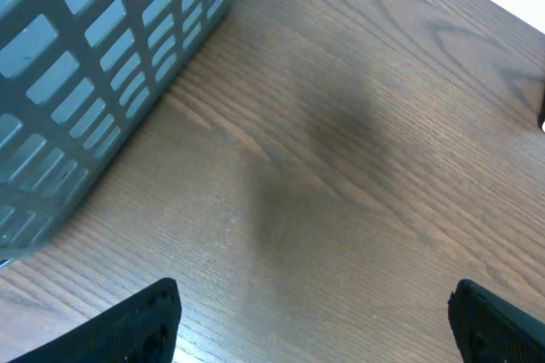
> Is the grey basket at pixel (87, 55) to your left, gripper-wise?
Yes.
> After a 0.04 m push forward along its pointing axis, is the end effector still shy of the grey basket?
Yes.
